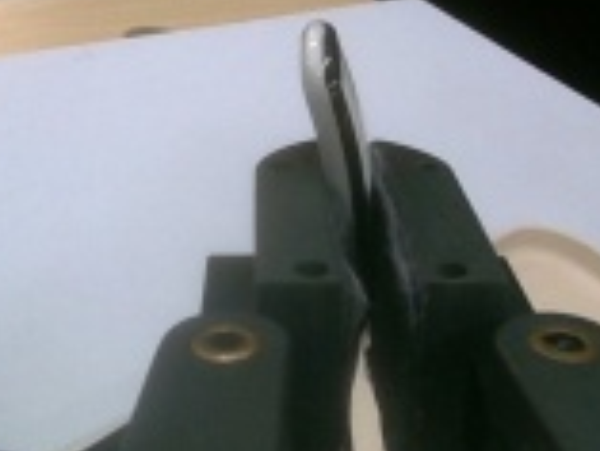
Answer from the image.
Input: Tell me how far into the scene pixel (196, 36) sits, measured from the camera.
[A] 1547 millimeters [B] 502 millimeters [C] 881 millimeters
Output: [B] 502 millimeters
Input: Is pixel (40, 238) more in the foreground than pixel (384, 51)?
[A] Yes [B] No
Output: [A] Yes
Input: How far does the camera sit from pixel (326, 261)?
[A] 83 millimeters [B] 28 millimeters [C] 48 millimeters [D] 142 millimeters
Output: [A] 83 millimeters
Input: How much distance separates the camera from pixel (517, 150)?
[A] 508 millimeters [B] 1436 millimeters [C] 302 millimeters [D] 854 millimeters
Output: [A] 508 millimeters
